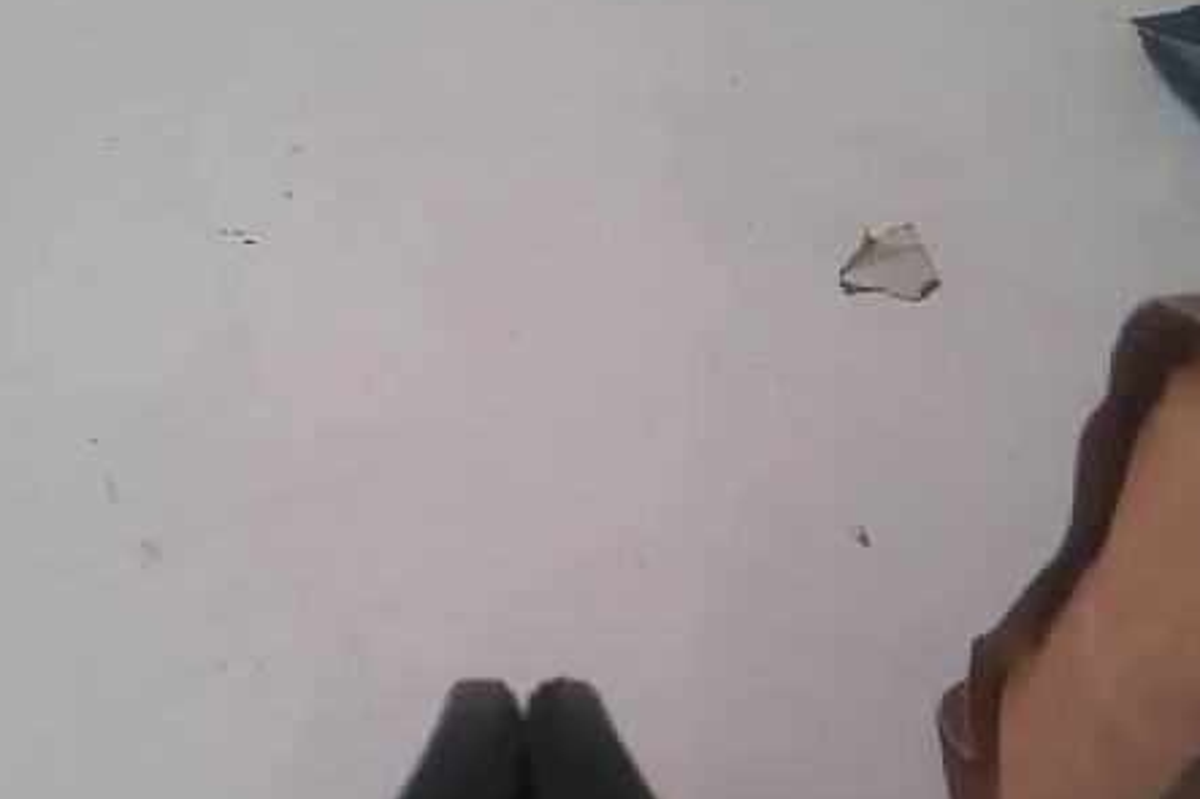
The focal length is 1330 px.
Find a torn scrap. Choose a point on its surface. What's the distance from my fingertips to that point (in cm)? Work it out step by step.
Where the fingertips would meet: pixel (523, 777), depth ≈ 12.0 cm
Torn scrap: pixel (889, 258), depth ≈ 29.3 cm
Ahead = object depth - fingertip depth = 29.3 - 12.0 = 17.3 cm
Right of the fingertips ≈ 8.3 cm
Down from the fingertips ≈ -6.8 cm
Total distance = √(ahead² + right² + down²) = √(17.3² + 8.3² + (-6.8)²) = 20.4 cm
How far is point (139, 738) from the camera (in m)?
0.226
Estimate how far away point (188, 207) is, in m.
0.303
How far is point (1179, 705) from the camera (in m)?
0.140
